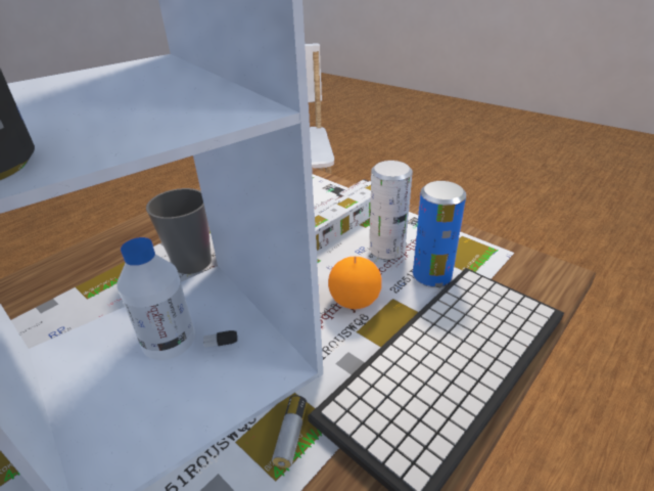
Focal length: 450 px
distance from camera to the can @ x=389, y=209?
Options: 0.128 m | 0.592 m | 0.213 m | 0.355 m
0.592 m
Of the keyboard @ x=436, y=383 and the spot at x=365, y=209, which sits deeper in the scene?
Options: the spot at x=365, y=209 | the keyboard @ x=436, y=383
the spot at x=365, y=209
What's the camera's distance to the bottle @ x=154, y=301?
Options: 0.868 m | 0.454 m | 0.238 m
0.454 m
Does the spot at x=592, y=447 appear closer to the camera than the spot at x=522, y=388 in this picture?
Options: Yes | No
No
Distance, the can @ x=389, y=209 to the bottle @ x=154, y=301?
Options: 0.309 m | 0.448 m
0.309 m
